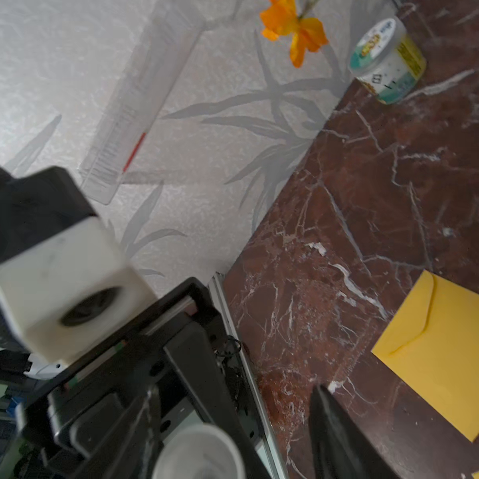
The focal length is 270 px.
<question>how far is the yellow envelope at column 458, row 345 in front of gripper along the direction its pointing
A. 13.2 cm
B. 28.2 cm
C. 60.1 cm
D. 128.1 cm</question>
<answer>A.</answer>
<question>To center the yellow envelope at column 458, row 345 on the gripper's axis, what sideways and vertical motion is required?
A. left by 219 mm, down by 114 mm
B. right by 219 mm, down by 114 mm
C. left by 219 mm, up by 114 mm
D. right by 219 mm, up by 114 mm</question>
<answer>B.</answer>
